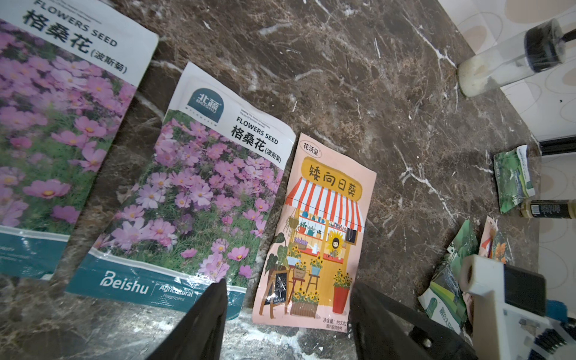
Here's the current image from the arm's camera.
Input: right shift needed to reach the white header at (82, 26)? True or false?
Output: false
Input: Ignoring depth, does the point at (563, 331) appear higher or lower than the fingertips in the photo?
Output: lower
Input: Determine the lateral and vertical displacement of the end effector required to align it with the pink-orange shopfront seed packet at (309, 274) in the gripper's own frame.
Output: right by 2.4 cm; down by 8.1 cm
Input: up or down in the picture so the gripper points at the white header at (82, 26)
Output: up
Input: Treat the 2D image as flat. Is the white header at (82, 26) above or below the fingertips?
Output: above
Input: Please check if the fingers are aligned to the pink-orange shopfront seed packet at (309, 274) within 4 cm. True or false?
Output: false
